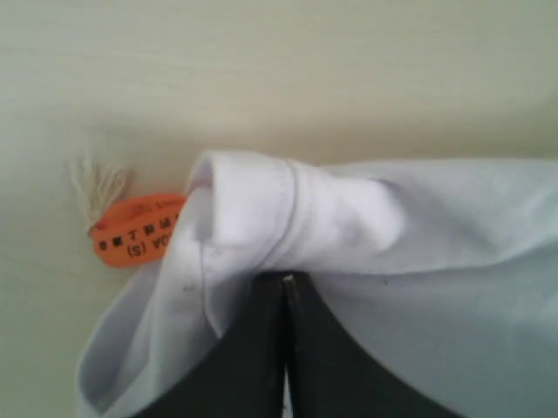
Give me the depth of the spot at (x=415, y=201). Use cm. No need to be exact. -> 11 centimeters
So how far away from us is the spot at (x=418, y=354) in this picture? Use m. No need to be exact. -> 0.12 meters
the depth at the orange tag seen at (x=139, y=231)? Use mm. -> 114 millimeters
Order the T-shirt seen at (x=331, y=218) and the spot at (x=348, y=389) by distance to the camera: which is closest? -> the spot at (x=348, y=389)
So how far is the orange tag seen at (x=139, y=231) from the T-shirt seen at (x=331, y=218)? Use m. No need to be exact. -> 0.05 meters
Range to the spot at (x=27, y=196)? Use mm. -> 135 millimeters
